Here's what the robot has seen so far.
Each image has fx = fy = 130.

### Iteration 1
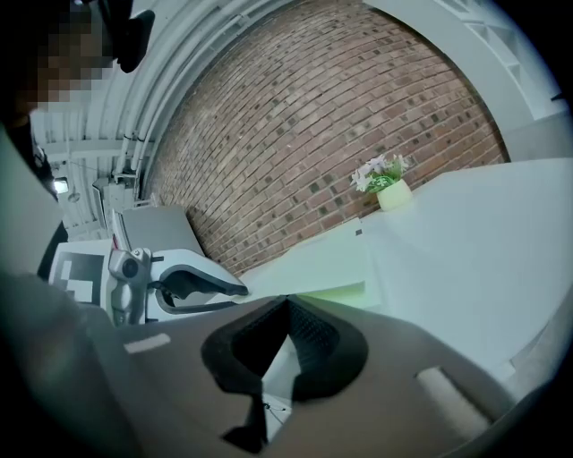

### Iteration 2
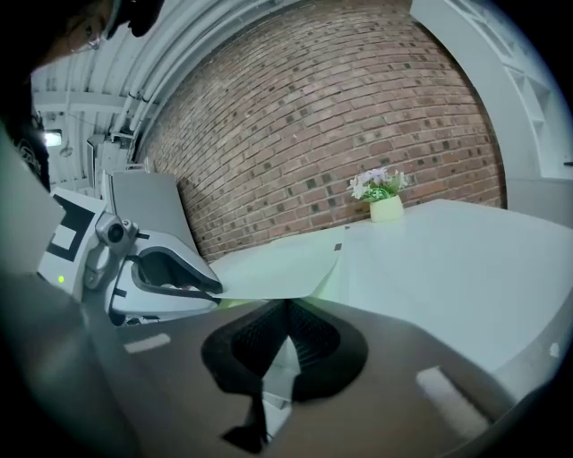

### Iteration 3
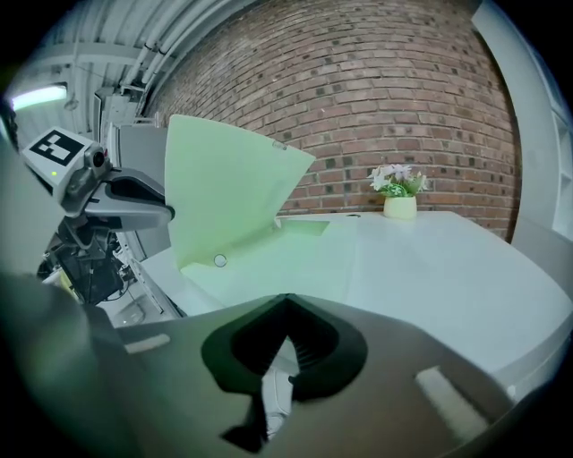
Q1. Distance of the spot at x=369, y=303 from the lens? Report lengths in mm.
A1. 148 millimeters

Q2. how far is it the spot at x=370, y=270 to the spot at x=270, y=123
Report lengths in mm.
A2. 769 millimeters

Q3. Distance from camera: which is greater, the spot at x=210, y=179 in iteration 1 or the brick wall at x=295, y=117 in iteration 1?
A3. the spot at x=210, y=179 in iteration 1

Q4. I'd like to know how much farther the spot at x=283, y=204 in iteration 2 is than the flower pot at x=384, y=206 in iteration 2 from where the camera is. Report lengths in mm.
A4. 290 millimeters

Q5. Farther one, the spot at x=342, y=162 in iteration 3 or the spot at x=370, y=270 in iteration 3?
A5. the spot at x=342, y=162 in iteration 3

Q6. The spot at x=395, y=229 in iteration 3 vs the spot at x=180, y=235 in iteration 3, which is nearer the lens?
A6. the spot at x=180, y=235 in iteration 3

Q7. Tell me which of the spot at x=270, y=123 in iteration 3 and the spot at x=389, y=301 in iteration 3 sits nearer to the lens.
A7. the spot at x=389, y=301 in iteration 3

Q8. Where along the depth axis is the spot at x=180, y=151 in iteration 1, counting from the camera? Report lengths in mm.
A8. 966 millimeters

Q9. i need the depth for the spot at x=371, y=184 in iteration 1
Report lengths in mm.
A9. 407 millimeters

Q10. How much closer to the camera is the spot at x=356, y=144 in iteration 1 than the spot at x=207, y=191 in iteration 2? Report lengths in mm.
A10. 362 millimeters

